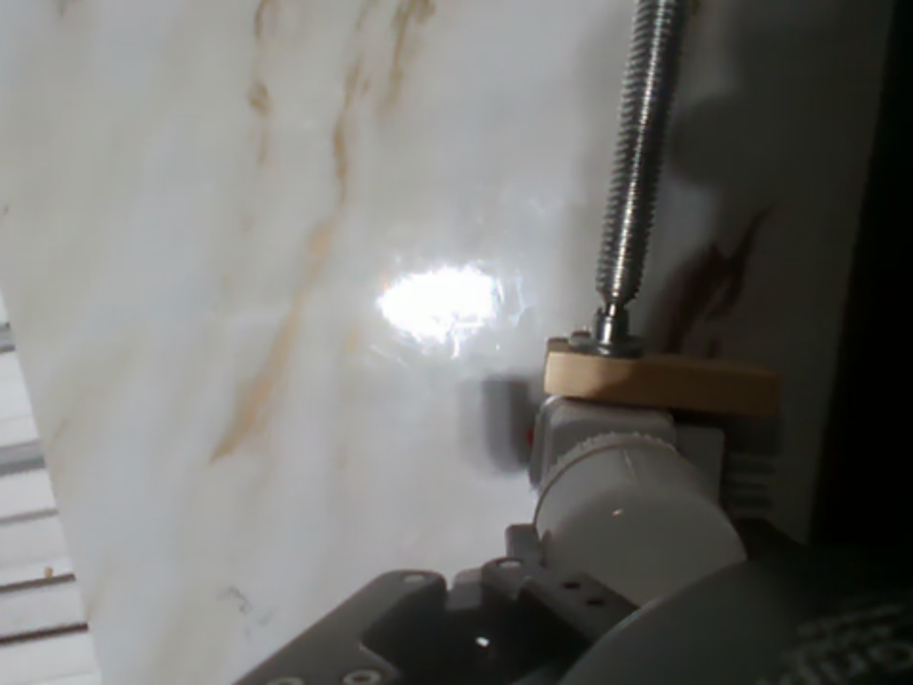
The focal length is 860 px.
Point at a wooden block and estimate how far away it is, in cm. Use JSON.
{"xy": [666, 381], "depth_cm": 27.9}
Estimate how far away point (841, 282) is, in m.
0.298
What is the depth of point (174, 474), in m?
0.318
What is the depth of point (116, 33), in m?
0.303
